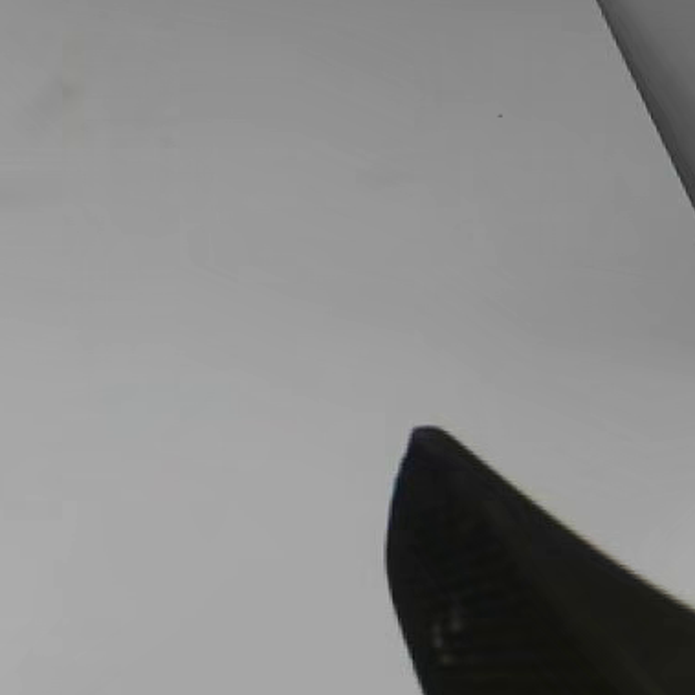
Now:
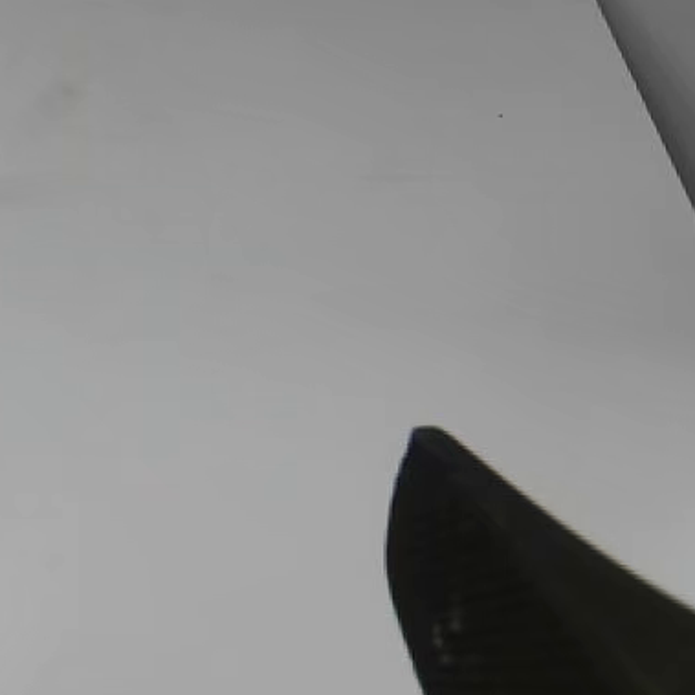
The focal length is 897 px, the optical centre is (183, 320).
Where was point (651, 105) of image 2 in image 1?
[651, 105]
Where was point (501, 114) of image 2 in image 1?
[501, 114]
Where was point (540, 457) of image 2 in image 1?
[539, 458]
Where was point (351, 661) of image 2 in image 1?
[349, 662]
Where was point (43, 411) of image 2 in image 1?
[42, 412]
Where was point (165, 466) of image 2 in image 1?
[164, 467]
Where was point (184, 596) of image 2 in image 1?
[183, 597]
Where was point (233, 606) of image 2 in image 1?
[232, 607]
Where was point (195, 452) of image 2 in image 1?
[194, 452]
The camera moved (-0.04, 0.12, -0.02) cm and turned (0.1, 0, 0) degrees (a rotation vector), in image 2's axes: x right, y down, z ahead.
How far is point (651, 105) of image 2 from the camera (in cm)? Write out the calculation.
Match in image 1: (651, 105)
Lens distortion: small
Without the rotation = (651, 105) rotated by (-0.1, 0, 0) degrees = (651, 107)
Disparity in y = 107 - 105 = 2 px, too small to triangulate
Estimated depth ~ 52.7 cm
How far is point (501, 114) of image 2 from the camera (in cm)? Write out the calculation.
Match in image 1: (501, 114)
Lens distortion: small
Without the rotation = (501, 114) rotated by (-0.1, 0, 0) degrees = (501, 116)
Disparity in y = 116 - 114 = 2 px, too small to triangulate
Estimated depth ~ 48.4 cm
